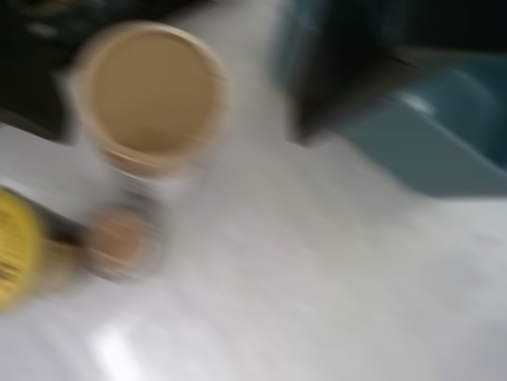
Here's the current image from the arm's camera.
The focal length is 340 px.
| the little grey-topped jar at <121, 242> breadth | 3.7 cm. |
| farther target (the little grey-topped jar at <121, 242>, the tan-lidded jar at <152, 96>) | The little grey-topped jar. |
